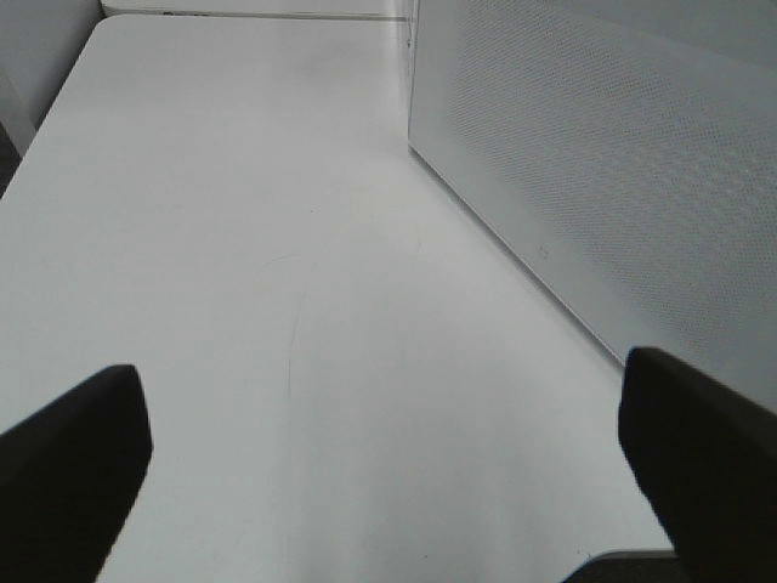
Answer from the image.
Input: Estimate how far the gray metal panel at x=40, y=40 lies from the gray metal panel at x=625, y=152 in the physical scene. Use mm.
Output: The straight-line distance between the gray metal panel at x=625, y=152 and the gray metal panel at x=40, y=40 is 530 millimetres.
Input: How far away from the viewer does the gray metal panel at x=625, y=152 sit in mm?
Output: The gray metal panel at x=625, y=152 appears at a camera distance of 323 millimetres.
